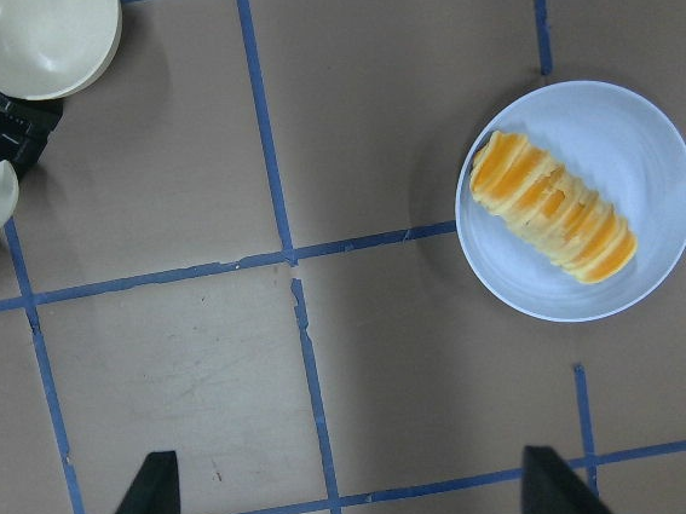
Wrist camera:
### Any idea how wide the bread is? Report lengths in inches.
2.5 inches.

### what is distance between the bread at (525, 186) and the plate at (601, 128)
Report lengths in inches.
4.0 inches.

### What is the real-world size of the bread at its longest? Report lengths in inches.
5.9 inches.

